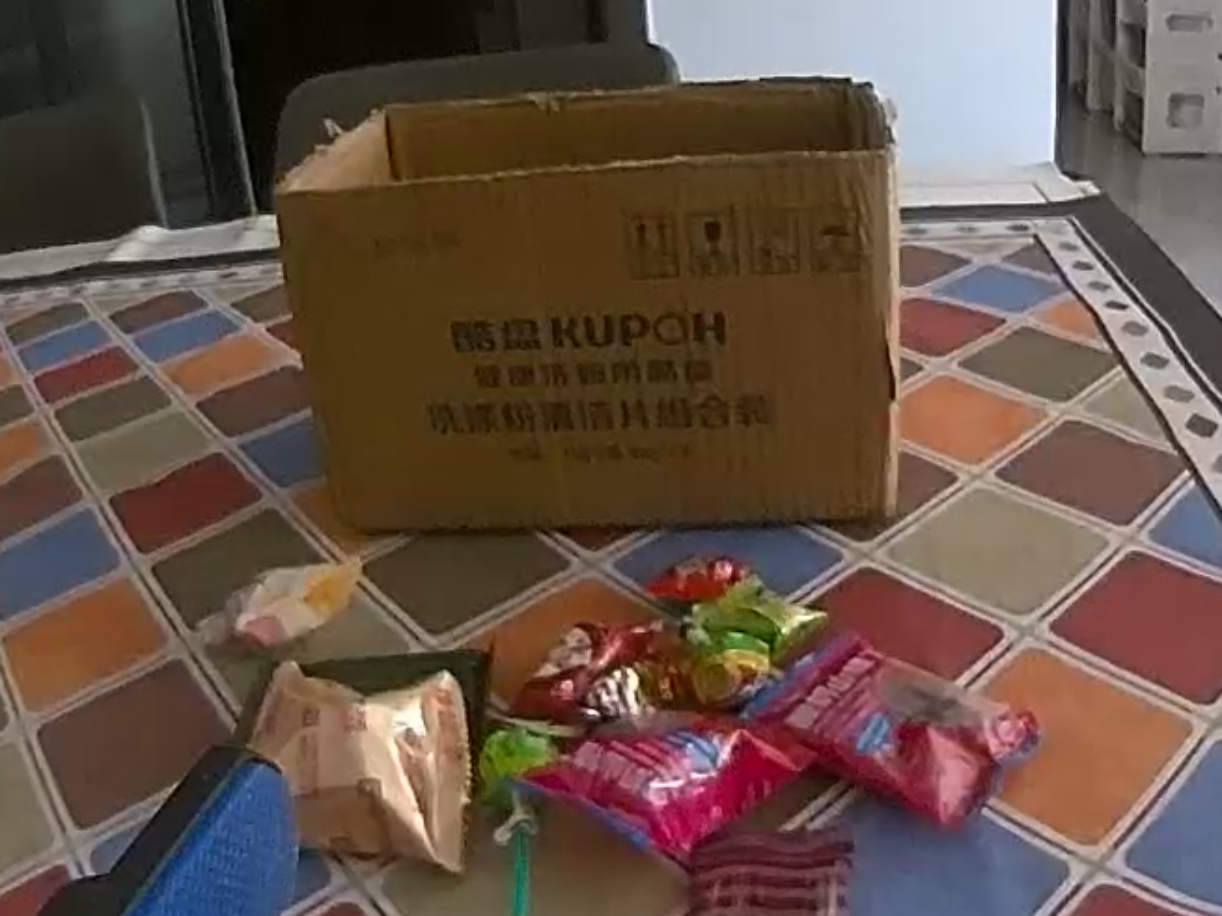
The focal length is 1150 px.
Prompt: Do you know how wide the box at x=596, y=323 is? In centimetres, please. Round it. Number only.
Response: 23

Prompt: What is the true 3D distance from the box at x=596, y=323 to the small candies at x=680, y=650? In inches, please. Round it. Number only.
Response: 5

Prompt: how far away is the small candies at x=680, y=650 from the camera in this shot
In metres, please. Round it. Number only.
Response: 0.38

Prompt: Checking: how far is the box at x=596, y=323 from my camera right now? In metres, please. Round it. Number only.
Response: 0.42

